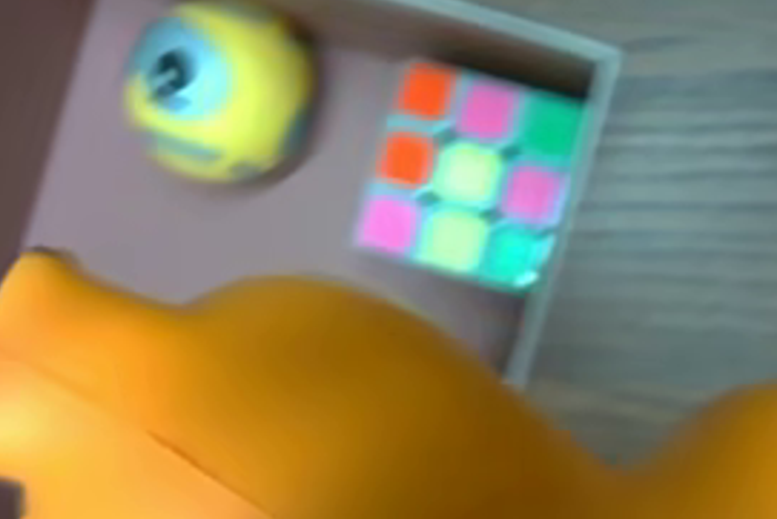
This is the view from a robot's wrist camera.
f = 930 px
Prompt: If someone looked at this image through the back of the sheet, on which side of the round toy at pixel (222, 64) would they see the colourful puzzle cube at pixel (483, 133), left or right?
Response: Left.

Prompt: If you subtract the horizontal image position of the colourful puzzle cube at pixel (483, 133) from that of the round toy, measured from the left edge, is the result positive?
Response: No.

